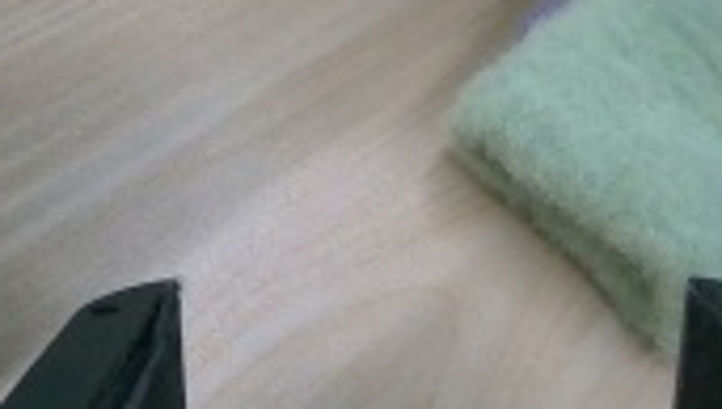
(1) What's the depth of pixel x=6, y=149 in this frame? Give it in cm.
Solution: 13.8 cm
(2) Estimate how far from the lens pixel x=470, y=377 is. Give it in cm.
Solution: 13.8 cm
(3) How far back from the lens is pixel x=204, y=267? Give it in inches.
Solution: 5.4 in
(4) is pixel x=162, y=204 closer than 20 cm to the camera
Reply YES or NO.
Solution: YES
